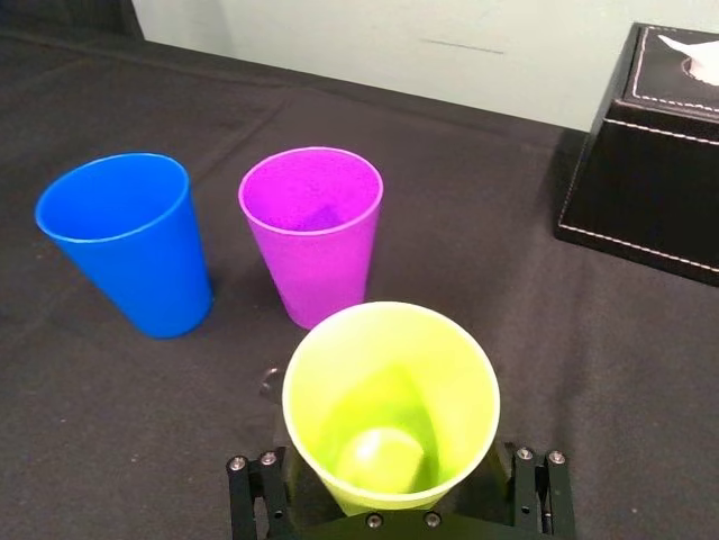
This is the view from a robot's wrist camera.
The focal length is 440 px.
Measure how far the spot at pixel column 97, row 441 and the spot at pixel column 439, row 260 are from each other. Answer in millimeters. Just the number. 207
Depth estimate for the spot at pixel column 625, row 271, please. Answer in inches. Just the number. 10.8
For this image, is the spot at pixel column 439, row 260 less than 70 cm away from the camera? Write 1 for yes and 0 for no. 1
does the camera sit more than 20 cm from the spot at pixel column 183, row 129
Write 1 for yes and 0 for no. 1
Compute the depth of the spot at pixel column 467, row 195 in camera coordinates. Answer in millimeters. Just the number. 324
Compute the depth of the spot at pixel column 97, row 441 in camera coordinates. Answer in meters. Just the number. 0.203
